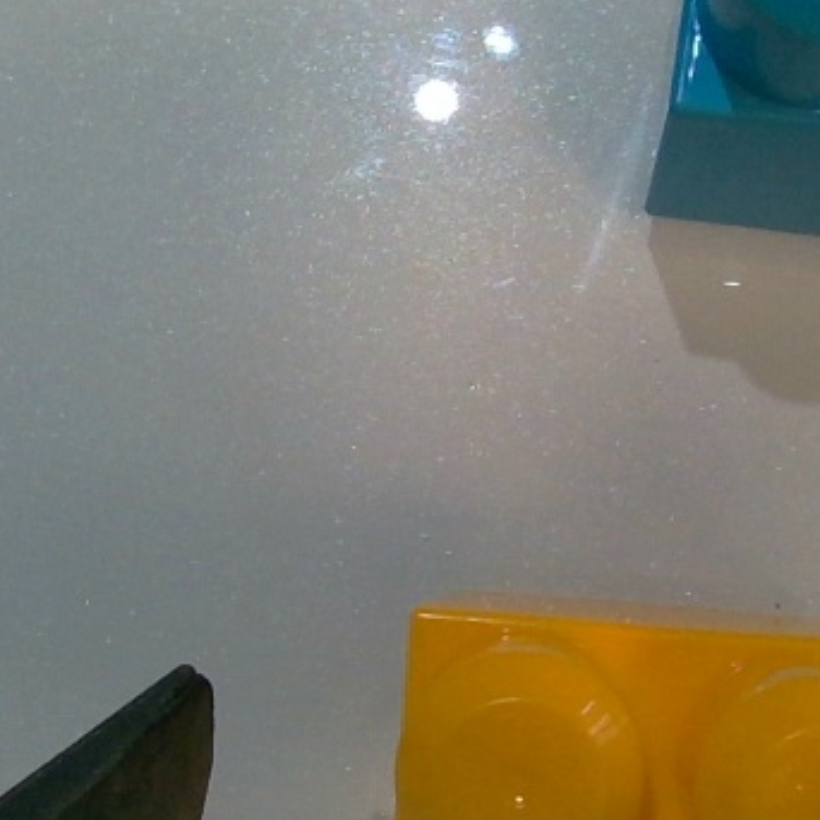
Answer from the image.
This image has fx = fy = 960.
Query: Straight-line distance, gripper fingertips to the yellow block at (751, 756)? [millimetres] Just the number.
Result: 17
